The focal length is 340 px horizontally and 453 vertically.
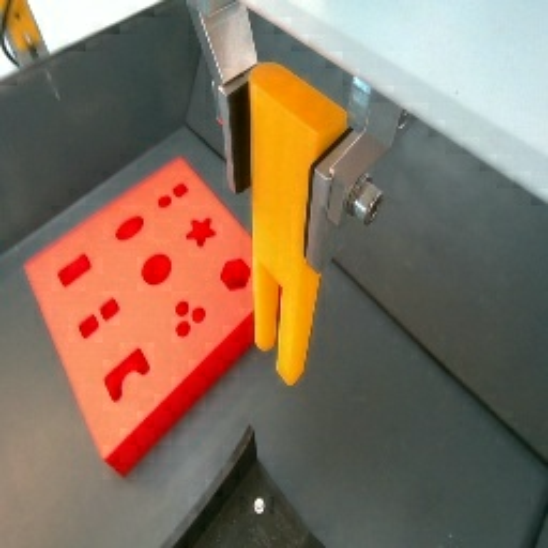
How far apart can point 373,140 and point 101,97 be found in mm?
521

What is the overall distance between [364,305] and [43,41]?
538 millimetres

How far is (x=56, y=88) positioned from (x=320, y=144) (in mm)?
499

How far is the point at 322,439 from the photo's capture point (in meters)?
0.35

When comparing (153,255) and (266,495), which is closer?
(266,495)

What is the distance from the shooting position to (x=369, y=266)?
42.8cm

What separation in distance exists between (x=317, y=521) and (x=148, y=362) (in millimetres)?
205

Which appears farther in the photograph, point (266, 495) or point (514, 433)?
point (514, 433)

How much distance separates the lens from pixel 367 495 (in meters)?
0.33

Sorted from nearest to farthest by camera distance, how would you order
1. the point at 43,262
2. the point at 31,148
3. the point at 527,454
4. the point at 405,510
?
the point at 405,510, the point at 527,454, the point at 43,262, the point at 31,148

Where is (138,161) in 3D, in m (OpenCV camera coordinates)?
(-0.222, -0.145, 0.571)

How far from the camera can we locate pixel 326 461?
34.4 cm

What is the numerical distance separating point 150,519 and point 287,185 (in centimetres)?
30.8

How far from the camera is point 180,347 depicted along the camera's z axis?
0.35 metres

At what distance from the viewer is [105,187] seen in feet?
1.78

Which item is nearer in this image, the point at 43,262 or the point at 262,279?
the point at 262,279

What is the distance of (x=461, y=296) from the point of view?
370 millimetres

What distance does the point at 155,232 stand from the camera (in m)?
0.43

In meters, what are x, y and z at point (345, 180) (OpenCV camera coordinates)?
(0.024, -0.021, 0.101)

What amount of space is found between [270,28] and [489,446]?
49.5 cm

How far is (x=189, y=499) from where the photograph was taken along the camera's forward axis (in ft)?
1.08

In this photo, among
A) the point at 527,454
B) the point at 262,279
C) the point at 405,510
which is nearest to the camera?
the point at 262,279

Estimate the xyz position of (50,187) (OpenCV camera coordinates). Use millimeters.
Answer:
(-325, -97, 494)
